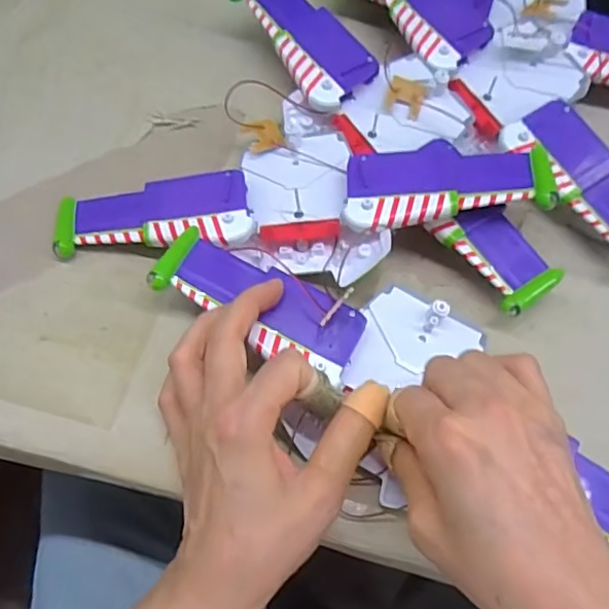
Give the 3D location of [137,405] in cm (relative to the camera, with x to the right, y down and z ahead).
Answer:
(-9.4, 5.7, 32.4)

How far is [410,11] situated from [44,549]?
0.502m

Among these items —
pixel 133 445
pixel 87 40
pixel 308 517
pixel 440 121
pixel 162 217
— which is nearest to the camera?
pixel 308 517

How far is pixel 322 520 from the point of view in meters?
0.253

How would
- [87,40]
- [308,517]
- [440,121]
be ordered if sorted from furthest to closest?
[87,40] → [440,121] → [308,517]

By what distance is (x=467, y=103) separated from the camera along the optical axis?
0.400 metres

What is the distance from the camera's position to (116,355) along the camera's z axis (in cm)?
33.5

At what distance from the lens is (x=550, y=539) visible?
8.26 inches

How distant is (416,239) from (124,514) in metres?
0.316

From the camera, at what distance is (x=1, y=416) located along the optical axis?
313 millimetres

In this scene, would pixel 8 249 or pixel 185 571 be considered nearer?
pixel 185 571

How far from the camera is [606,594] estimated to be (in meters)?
0.206

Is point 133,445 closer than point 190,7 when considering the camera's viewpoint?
Yes

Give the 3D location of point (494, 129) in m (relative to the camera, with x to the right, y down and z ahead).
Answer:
(0.129, -0.120, 0.392)

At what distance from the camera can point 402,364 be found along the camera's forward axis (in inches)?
12.71

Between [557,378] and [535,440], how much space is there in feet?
0.446

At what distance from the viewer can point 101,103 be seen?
40.5cm

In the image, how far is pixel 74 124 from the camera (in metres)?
0.393

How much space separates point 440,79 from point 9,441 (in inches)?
13.38

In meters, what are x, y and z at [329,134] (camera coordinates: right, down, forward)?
(0.017, -0.113, 0.380)

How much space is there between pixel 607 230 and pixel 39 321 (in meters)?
0.351

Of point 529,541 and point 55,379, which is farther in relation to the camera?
point 55,379
